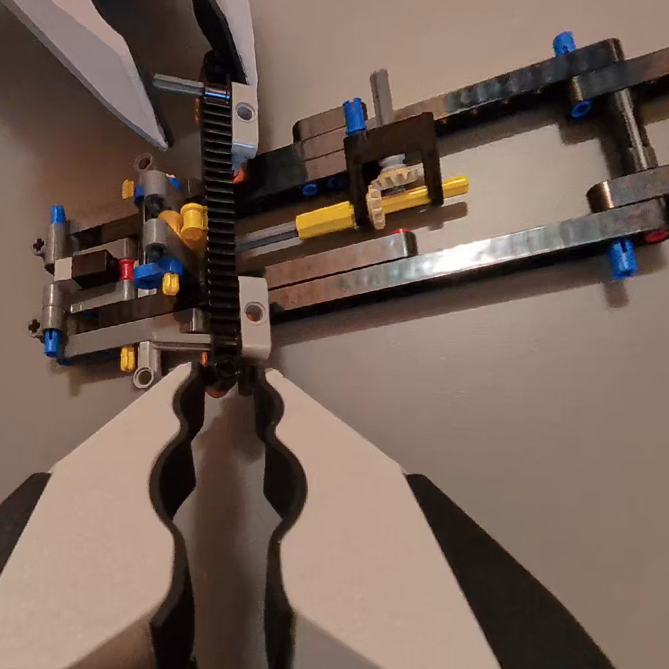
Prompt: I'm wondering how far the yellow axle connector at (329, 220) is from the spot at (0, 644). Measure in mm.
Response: ~137 millimetres

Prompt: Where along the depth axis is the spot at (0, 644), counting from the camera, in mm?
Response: ~54 millimetres

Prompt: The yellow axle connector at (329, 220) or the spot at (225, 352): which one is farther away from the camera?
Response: The yellow axle connector at (329, 220)

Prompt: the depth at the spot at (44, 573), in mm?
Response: ~64 millimetres

